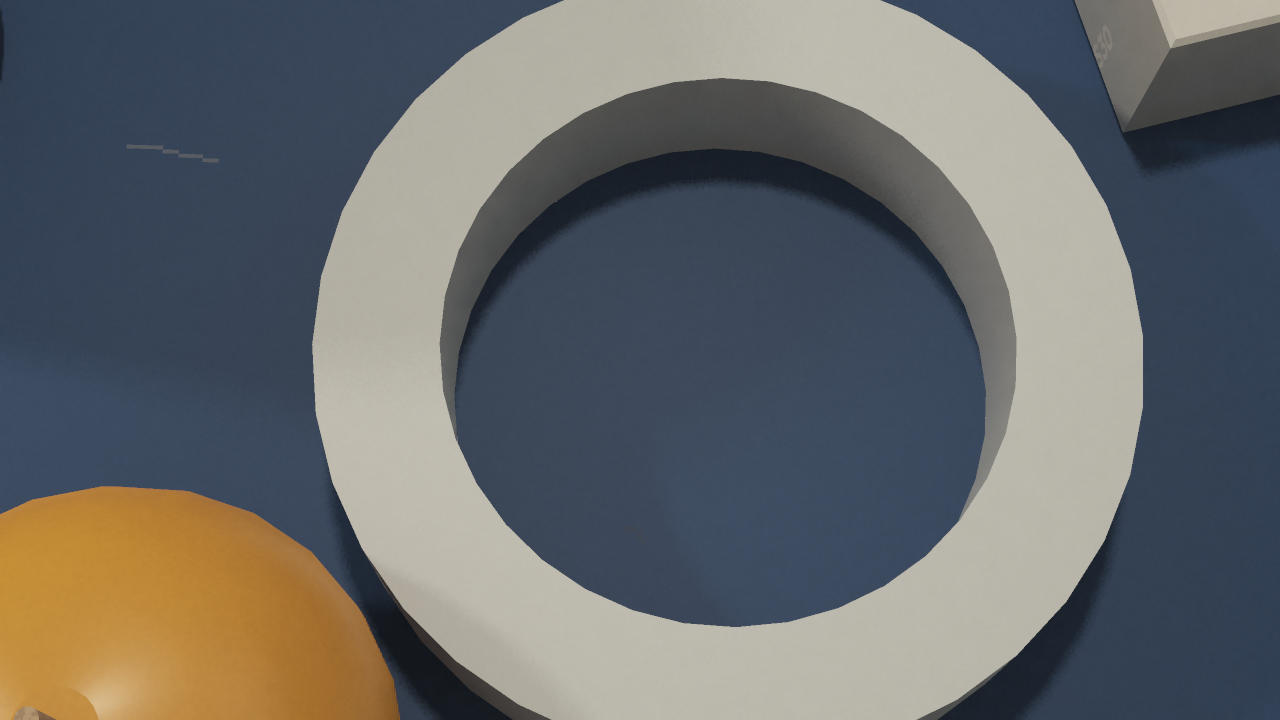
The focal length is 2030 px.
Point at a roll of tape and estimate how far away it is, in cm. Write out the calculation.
Location: (830, 116)
Opposite edges: (313, 359), (1142, 359)
Size in pixels = 1142 - 313 = 829 px
Physical size ~ 10.9 cm
Distance from the camera = focal length * physical size / size in pixels = 2030 * 10.9 / 829 = 26.7 cm
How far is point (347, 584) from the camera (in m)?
0.282
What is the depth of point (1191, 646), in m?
0.280
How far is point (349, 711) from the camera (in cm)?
23.0
